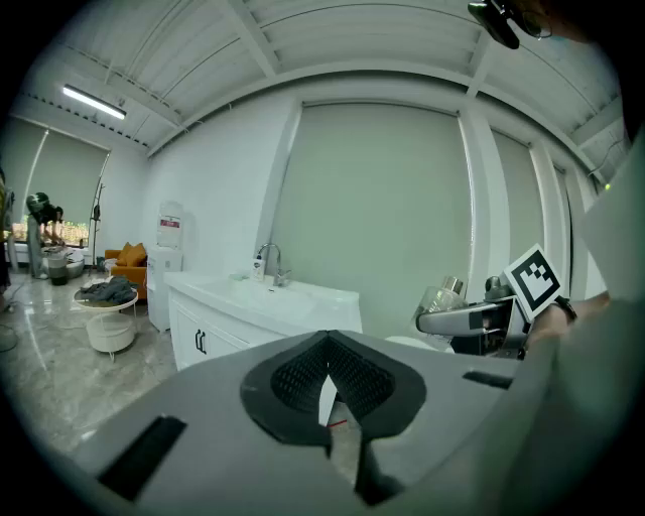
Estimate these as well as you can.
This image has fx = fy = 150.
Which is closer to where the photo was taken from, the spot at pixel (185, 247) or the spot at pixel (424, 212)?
The spot at pixel (424, 212).
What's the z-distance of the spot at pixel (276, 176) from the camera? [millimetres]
1128 mm.
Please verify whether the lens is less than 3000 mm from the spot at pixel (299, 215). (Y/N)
Y.
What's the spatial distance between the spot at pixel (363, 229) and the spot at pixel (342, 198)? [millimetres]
284 mm.
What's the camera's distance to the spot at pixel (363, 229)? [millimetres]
1030 mm.
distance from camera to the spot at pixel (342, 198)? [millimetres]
1076 mm.
